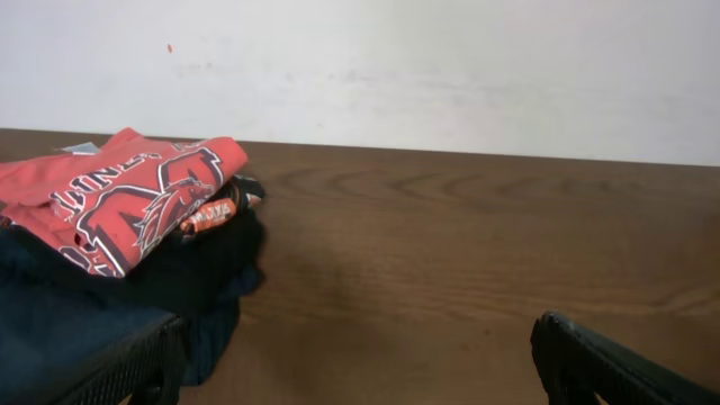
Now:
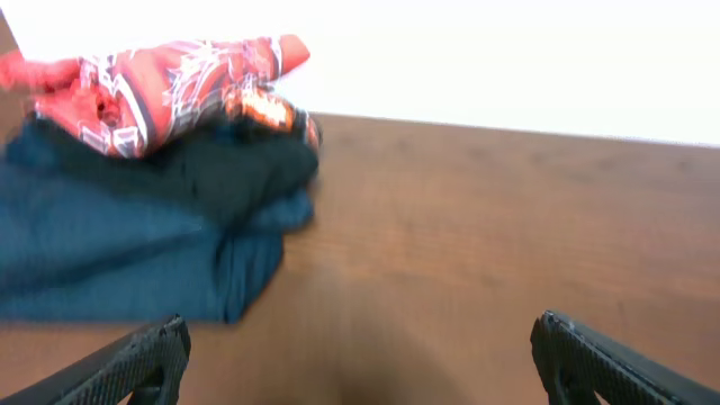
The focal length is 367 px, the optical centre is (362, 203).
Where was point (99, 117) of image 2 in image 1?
[77, 246]
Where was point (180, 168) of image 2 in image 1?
[150, 279]
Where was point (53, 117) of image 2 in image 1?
[30, 231]
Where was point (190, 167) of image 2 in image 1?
[158, 278]
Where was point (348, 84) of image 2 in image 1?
[286, 122]
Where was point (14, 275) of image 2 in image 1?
[32, 379]
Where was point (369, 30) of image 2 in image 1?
[301, 80]
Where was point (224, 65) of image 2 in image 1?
[176, 197]
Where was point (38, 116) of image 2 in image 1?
[13, 223]
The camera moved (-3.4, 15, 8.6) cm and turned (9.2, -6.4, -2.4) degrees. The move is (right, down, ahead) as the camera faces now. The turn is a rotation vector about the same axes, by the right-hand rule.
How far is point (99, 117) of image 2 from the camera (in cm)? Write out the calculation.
In image 1: (77, 246)
Lens distortion: small
Without the rotation = (77, 246) rotated by (-9.2, 6.4, 2.4) degrees = (128, 291)
Shift in y = 291 - 117 = 174 px
Pixels from centre = 291 - 203 = 88 px
Depth = (focal length * move down - pixels from centre * move ahead) / shift = (367 * 15 - 88 * 8.6) / 174 = (5505 - 756.8) / 174 = 4748.2 / 174 = 27.3 cm
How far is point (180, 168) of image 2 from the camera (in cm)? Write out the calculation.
In image 1: (150, 279)
Lens distortion: small
Without the rotation = (150, 279) rotated by (-9.2, 6.4, 2.4) degrees = (190, 329)
Shift in y = 329 - 168 = 161 px
Pixels from centre = 329 - 203 = 126 px
Depth = (focal length * move down - pixels from centre * move ahead) / shift = (367 * 15 - 126 * 8.6) / 161 = (5505 - 1083.6) / 161 = 4421.4 / 161 = 27.5 cm
